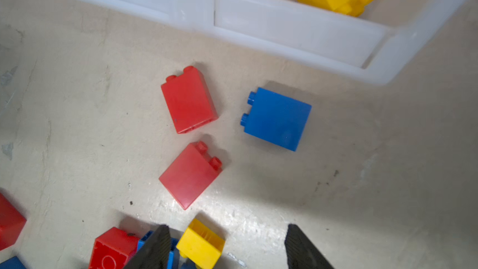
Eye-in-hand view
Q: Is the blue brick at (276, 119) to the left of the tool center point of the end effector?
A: No.
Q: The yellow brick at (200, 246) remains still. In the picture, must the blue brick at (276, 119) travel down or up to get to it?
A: Down.
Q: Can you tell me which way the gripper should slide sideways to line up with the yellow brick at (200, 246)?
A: Left.
